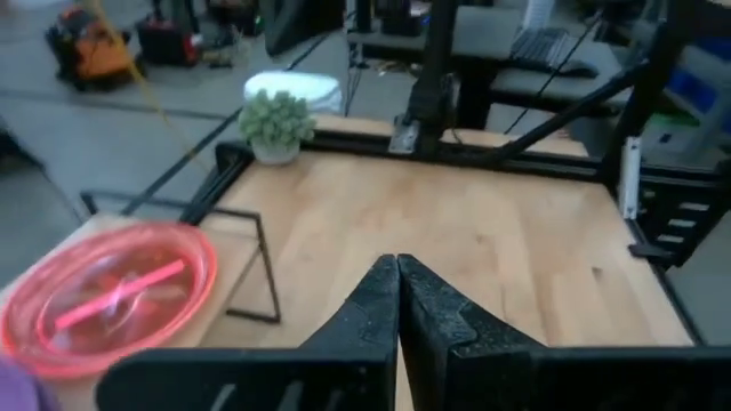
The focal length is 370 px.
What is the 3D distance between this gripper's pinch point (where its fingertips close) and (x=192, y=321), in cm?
25.9

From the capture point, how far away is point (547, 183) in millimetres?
744

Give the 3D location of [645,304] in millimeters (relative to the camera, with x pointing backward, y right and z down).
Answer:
(-510, 387, 133)

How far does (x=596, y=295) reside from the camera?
0.521 m

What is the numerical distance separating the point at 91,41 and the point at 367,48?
10.827 feet

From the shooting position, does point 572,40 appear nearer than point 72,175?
Yes

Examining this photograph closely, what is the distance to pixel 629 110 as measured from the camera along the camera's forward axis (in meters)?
0.655

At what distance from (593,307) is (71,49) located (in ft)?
13.508

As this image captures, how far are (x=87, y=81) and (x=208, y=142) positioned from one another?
1789mm

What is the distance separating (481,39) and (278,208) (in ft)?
2.551

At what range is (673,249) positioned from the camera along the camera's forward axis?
0.785 m

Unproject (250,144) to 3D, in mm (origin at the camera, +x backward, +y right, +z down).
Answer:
(-739, -236, -129)

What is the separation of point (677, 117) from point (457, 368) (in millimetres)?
2942

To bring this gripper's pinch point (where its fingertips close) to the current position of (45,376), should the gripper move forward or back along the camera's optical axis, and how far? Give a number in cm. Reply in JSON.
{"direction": "forward", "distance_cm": 14.5}

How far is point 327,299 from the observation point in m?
0.505

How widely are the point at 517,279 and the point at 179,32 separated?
4209mm

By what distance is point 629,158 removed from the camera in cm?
67.9

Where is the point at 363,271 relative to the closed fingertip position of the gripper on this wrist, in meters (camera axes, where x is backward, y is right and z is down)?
(-0.439, -0.017, 0.073)

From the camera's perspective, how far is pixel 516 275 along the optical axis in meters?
0.547

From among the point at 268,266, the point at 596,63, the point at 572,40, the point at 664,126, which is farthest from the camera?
the point at 664,126

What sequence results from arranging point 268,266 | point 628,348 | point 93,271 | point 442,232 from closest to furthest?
1. point 628,348
2. point 93,271
3. point 268,266
4. point 442,232

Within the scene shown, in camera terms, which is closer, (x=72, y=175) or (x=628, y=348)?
(x=628, y=348)

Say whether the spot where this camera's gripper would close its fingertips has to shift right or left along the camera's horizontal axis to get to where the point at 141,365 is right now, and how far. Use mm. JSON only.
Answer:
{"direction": "left", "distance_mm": 32}

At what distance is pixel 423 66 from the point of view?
69.1 cm

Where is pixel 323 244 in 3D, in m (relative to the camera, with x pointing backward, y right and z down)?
(-0.589, -0.071, 0.057)

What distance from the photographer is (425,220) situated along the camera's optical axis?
641 millimetres

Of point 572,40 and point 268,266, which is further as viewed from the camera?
point 572,40
